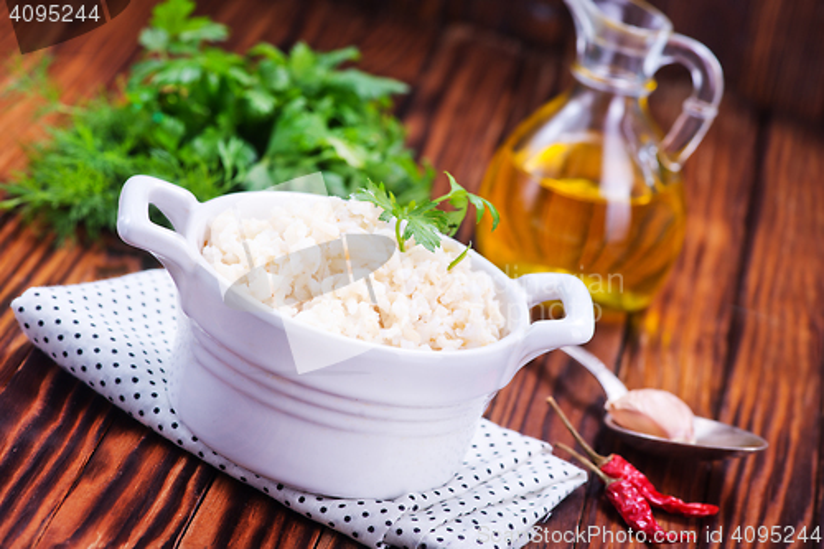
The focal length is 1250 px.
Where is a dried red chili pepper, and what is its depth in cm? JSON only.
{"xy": [636, 477], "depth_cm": 40.1}
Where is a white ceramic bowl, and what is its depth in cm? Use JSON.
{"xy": [338, 401], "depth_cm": 34.0}
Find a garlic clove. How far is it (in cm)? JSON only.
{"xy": [655, 414], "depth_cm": 42.1}
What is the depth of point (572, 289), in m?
0.370
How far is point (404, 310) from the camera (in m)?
0.344
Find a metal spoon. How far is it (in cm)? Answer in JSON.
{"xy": [704, 427], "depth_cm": 43.7}
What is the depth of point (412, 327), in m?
0.344
